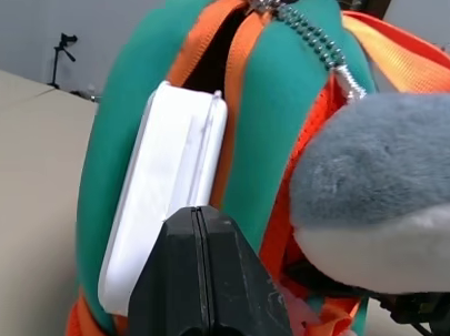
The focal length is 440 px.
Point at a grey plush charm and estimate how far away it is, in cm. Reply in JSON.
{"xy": [406, 187], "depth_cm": 13.3}
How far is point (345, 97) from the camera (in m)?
0.168
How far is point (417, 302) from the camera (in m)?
0.249
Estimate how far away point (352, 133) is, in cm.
14.9
